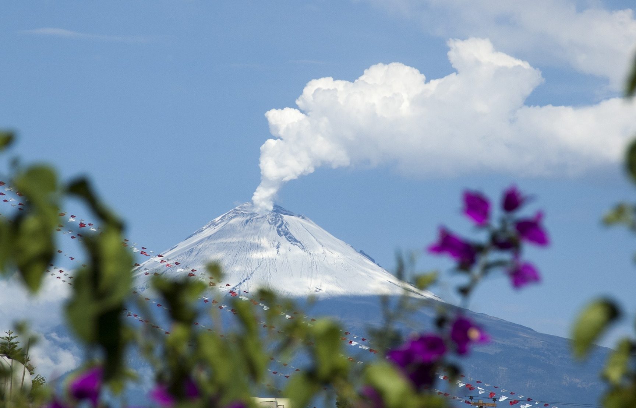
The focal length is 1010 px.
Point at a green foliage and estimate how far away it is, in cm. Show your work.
Pixel: (592, 325)
Endpoints: (574, 354), (610, 300)
Size in pixels = sqrt((610 - 574)^2 + (354 - 300)^2) = 65 px
Physical size: about 5.9 cm
Depth = focal length * physical size / size in pixels = 1010 * 5.9 / 65 = 91.7 cm
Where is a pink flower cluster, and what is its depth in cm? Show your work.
Pixel: (498, 235)
Endpoints: (439, 232), (549, 239)
Size in pixels = sqrt((549 - 439)^2 + (239 - 232)^2) = 110 px
Physical size: about 10.4 cm
Depth = focal length * physical size / size in pixels = 1010 * 10.4 / 110 = 95.5 cm
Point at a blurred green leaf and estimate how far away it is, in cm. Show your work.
Pixel: (32, 248)
Endpoints: (33, 213), (33, 291)
Size in pixels = 291 - 213 = 78 px
Physical size: about 7.1 cm
Depth = focal length * physical size / size in pixels = 1010 * 7.1 / 78 = 91.9 cm
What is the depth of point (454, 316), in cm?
96.0
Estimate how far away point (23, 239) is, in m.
0.909
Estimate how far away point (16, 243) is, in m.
0.911
